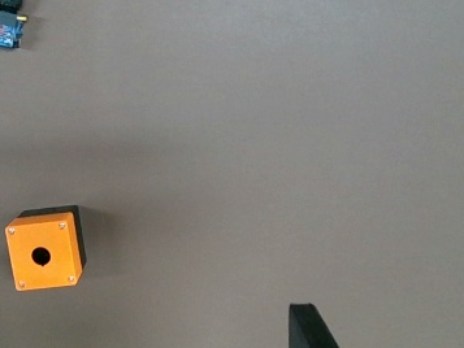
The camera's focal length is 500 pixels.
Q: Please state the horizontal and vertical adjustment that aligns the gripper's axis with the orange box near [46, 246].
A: left 13.1 centimeters and down 11.6 centimeters
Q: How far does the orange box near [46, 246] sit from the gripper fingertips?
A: 43.2 centimeters
